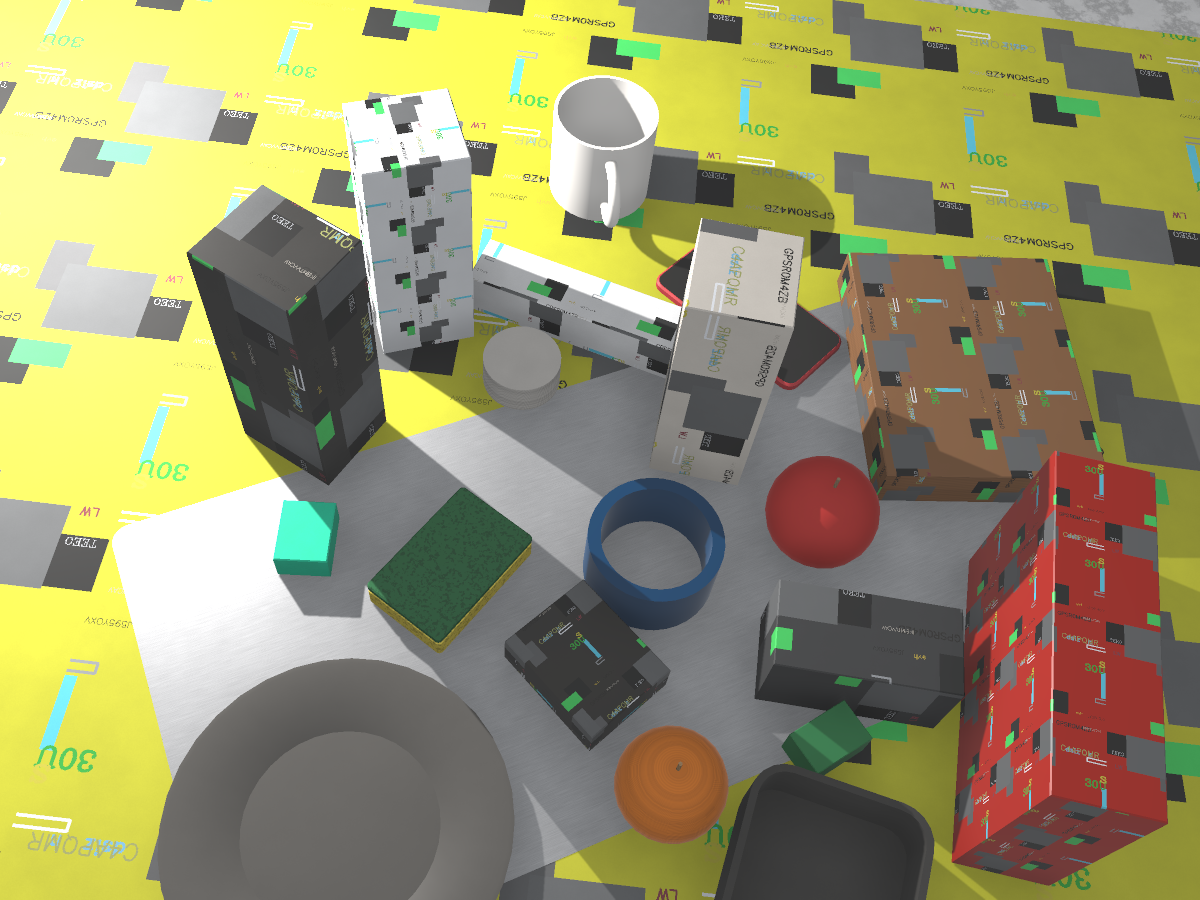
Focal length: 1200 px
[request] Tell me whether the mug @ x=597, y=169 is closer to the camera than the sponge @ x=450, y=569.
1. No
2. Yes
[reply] 1.
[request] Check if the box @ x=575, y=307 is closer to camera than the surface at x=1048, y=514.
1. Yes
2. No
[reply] 2.
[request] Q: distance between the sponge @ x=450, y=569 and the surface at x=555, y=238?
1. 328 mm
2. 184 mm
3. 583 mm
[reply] 1.
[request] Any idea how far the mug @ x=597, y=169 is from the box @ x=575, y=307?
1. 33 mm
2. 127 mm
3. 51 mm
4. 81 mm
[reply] 2.
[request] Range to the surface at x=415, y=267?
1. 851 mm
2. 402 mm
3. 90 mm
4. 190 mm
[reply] 1.
